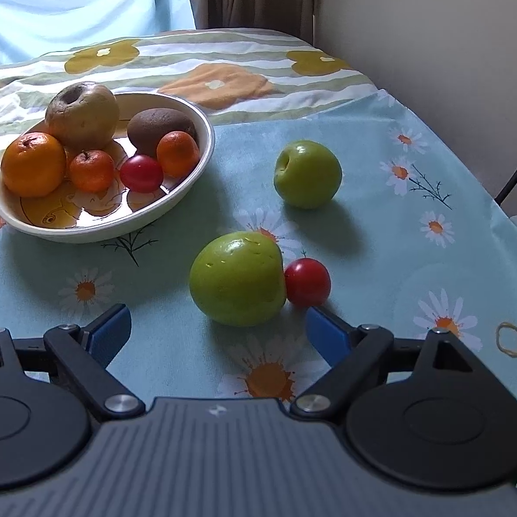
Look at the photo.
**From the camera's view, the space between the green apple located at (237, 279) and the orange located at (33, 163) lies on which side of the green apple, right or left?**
Left.

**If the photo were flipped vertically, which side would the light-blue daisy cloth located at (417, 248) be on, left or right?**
Right.

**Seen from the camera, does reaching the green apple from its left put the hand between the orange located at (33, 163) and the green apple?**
Yes.

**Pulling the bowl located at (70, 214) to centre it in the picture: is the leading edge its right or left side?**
Right.

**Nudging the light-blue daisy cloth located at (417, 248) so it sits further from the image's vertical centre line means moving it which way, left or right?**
Right.

